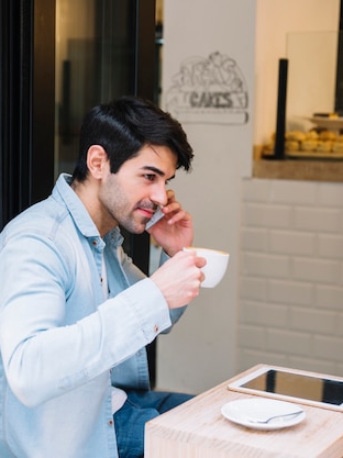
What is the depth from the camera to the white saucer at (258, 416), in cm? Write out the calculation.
Opposite edges: (220, 410), (305, 417)
Real size parallel to the image plane: about 17.1 cm
Size in the image = sqrt((305 - 220)^2 + (417 - 410)^2) = 85 px
Focal length: about 830 px
Distance from the camera = focal length * real size / size in the image = 830 * 17.1 / 85 = 167.0 cm
